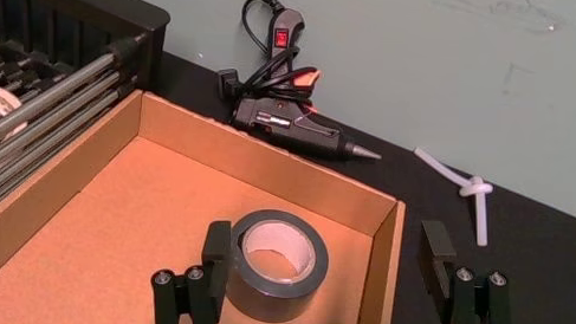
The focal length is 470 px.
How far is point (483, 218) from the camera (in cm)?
36.1
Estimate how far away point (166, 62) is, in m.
0.436
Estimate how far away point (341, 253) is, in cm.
30.9
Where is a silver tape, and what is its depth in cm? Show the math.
Position in the image: (266, 298)
Opposite edges: (273, 322), (283, 211)
Apparent size = √((283 − 273)² + (322 − 211)²) = 111 px
Actual size ≈ 6.3 cm
Depth = focal length × actual size / apparent size = 470 × 6.3 / 111 = 26.7 cm
